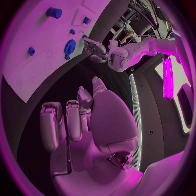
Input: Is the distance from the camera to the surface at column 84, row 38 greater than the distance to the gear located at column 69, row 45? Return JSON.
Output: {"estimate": true}
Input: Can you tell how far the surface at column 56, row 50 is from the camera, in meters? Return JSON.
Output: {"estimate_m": 0.135}
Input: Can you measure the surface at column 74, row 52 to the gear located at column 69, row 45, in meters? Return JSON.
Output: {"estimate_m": 0.097}
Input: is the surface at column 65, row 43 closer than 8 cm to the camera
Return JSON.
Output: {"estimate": false}
